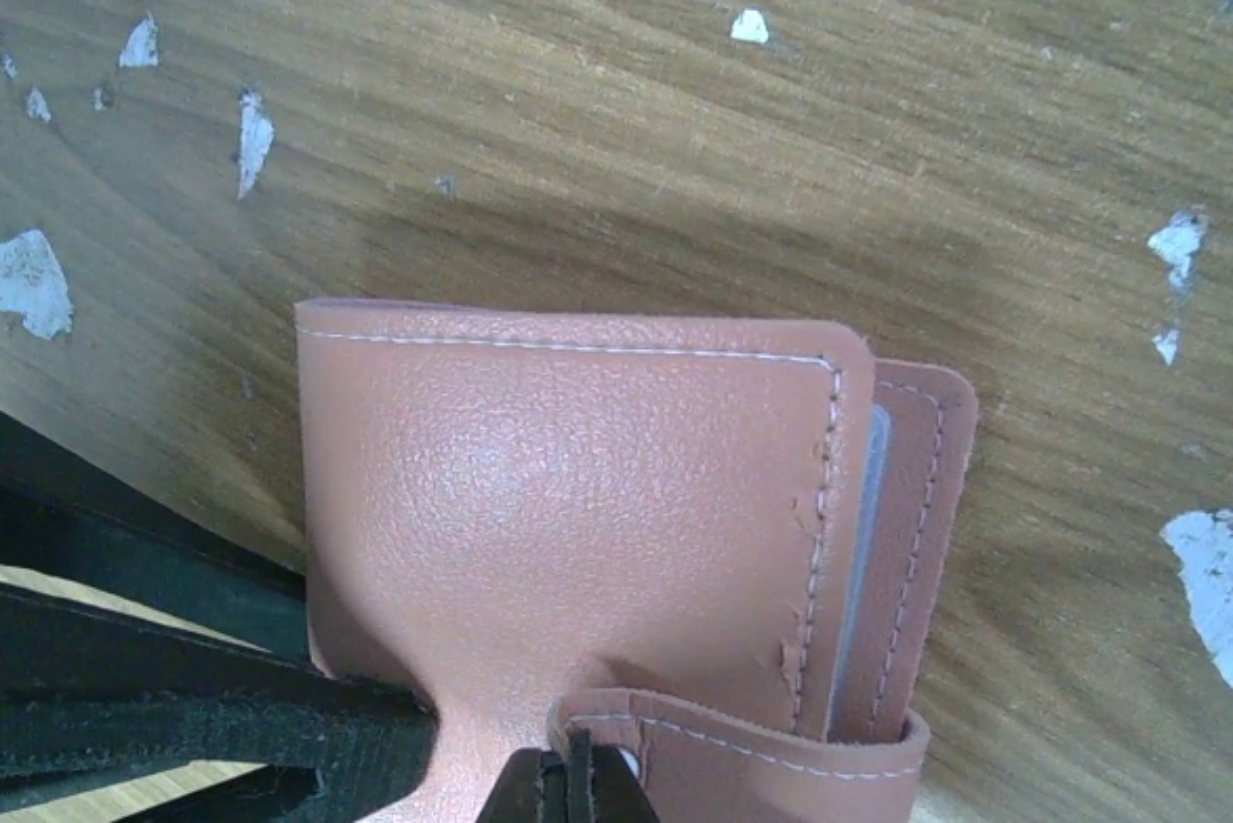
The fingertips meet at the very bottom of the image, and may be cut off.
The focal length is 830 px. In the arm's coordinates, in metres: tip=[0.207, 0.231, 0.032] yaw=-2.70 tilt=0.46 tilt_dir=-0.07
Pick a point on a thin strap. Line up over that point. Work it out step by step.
Thin strap: at (771, 809)
Spot straight below the gripper: (634, 702)
Gap right in the picture: about 0.023 m
Gap up in the picture: about 0.000 m
Picture right, in the arm's axes = (cos(yaw), sin(yaw)) = (cos(-2.70), sin(-2.70)) = (-0.904, -0.427)
Picture up, in the arm's axes = (-sin(yaw), cos(yaw)) = (0.427, -0.904)
Move = gap right * picture right + gap up * picture up = 0.023 * (-0.904, -0.427) + 0.000 * (0.427, -0.904) = (-0.021, -0.010) m
Goal = tip + move = (0.207, 0.231) + (-0.021, -0.010) = (0.186, 0.221) m
Length of the move = sqrt((-0.021)^2 + (-0.010)^2) = 0.023 m
Lined up already (within 0.02 m)? 0.023 >= 0.02, so no
